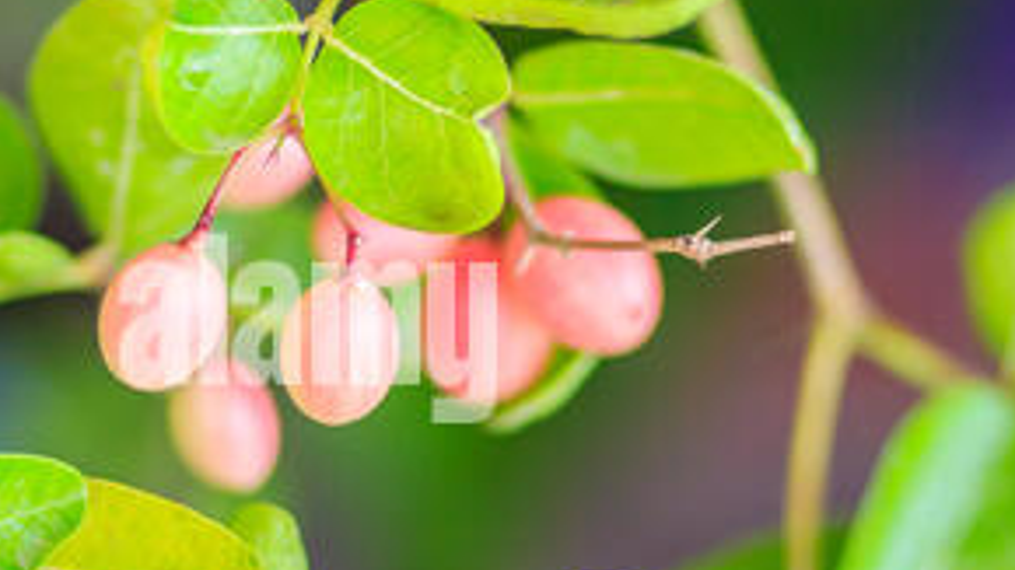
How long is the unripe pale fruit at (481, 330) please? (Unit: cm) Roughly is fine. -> 2 centimetres
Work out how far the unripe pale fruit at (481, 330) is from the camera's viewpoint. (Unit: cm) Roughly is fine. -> 28 centimetres
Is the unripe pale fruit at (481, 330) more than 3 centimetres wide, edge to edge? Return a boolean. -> false
